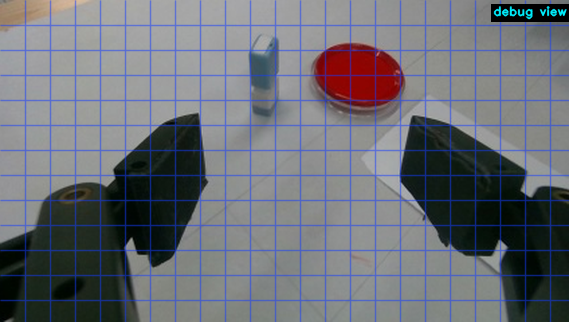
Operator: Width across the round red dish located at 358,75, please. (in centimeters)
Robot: 7.6
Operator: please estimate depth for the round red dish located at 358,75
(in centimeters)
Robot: 24.5
